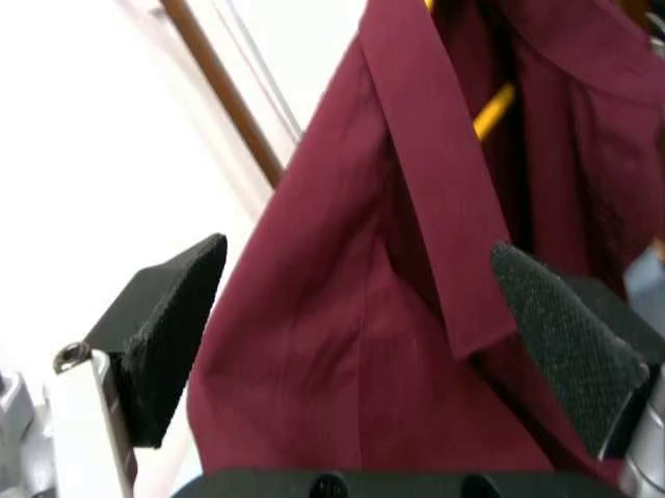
In camera coordinates, point (x=247, y=129) has a depth of 797 mm.
Point (x=235, y=185) appears at a camera distance of 933 mm.
Judging by eye, point (x=182, y=194) is 783 mm from the camera.
In camera coordinates, point (x=238, y=191) has a depth of 939 mm.
The estimated depth of point (x=249, y=188) from the camera is 981 mm.
distance from point (x=238, y=191) to point (x=182, y=194) is roughly 182 mm
Point (x=249, y=188) and point (x=247, y=129) sit about 204 mm from each other.
